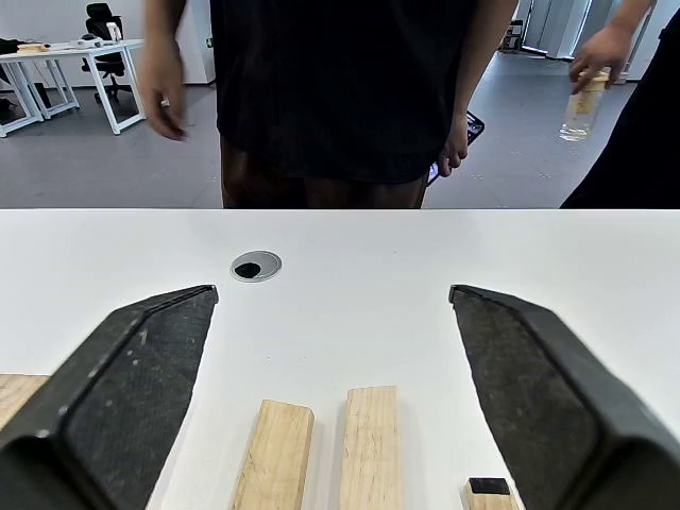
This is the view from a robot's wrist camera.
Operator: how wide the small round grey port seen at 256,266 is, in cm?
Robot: roughly 3.4 cm
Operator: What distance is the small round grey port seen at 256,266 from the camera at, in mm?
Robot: roughly 342 mm
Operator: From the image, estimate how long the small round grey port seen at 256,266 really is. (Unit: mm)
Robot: roughly 52 mm
